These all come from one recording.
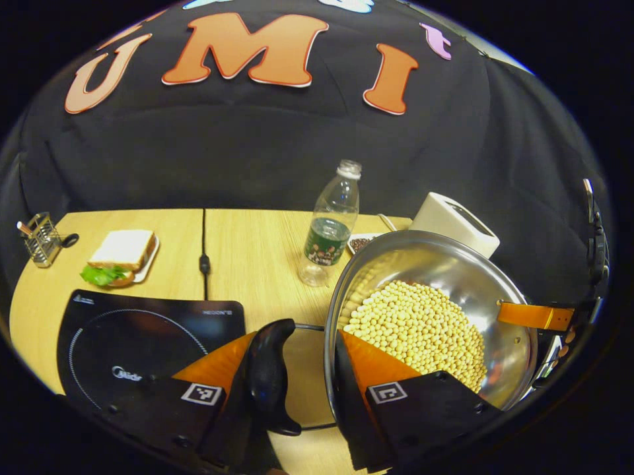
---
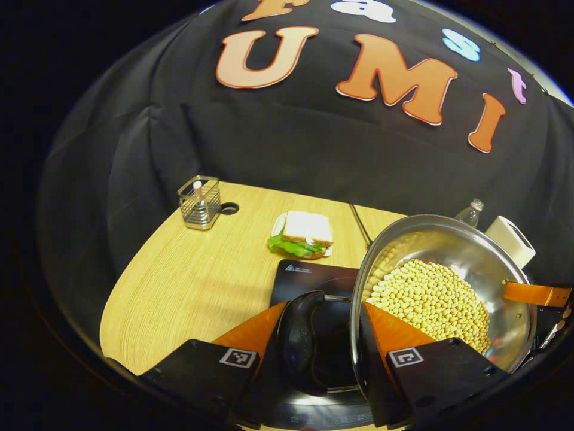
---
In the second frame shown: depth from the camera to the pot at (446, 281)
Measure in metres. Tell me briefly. It's roughly 0.163m from the lens.
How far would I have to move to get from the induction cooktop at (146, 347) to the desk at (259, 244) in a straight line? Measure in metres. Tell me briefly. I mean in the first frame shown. Looks like 0.293m.
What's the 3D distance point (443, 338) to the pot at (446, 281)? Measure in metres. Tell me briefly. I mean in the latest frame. That's roughly 0.092m.
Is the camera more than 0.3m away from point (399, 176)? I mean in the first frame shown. Yes.
